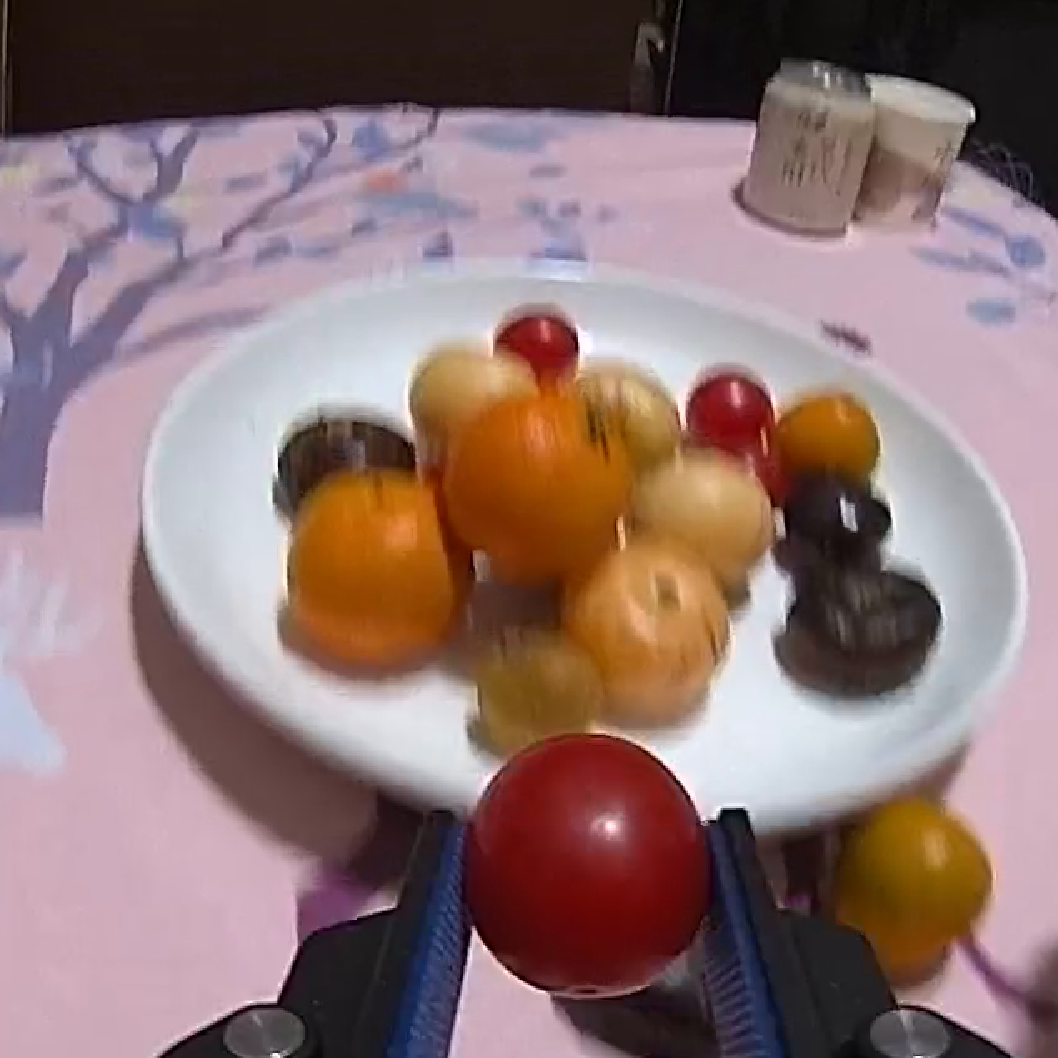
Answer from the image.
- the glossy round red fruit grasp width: 2.7 centimeters
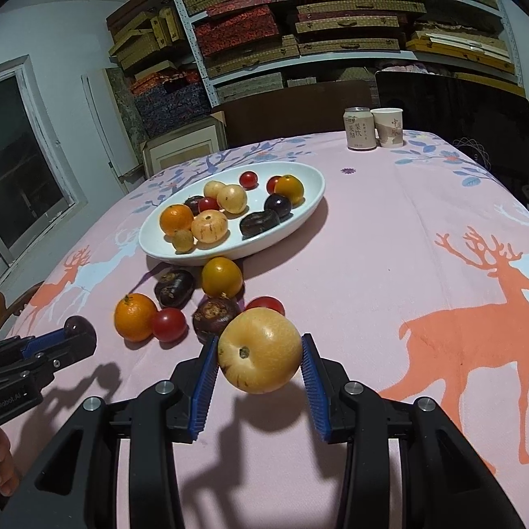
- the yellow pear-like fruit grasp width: 3.8 centimeters
